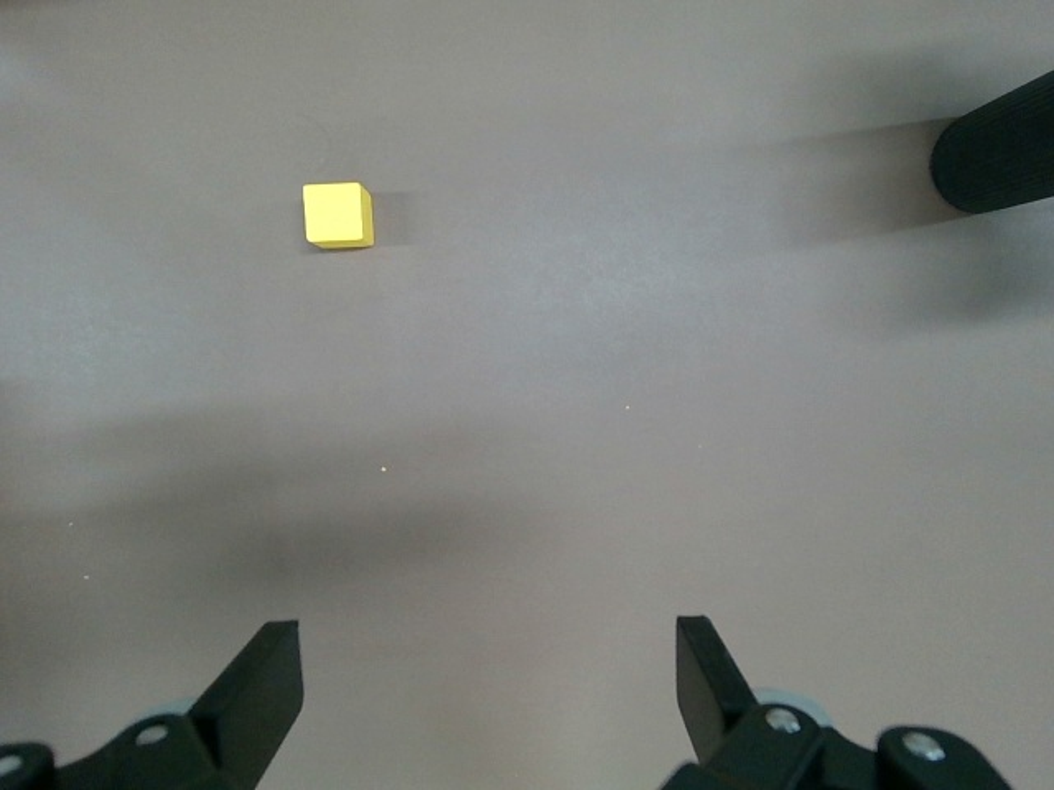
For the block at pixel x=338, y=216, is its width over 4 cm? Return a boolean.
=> True
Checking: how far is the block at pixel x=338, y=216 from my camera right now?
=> Approximately 54.9 cm
